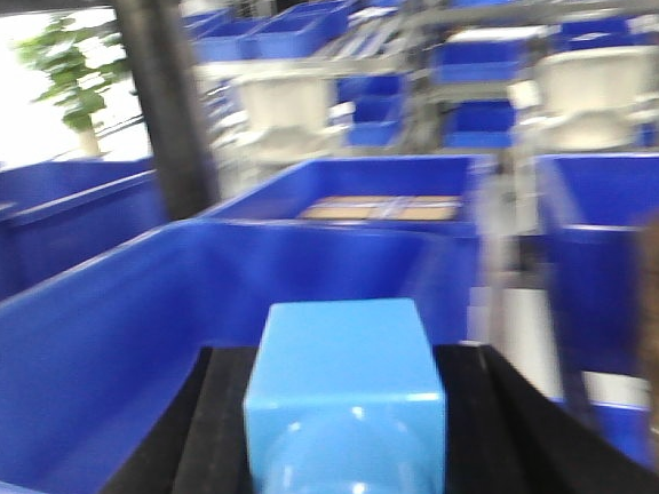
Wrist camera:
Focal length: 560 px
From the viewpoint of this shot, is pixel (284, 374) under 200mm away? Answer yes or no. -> yes
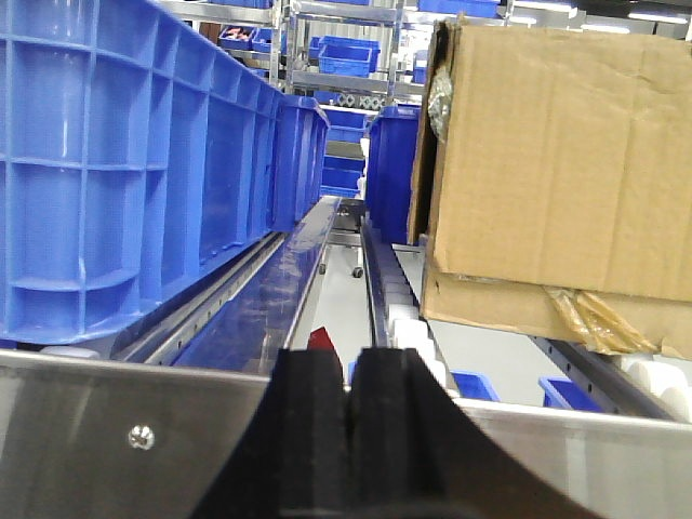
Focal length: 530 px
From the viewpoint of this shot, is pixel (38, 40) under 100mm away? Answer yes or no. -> no
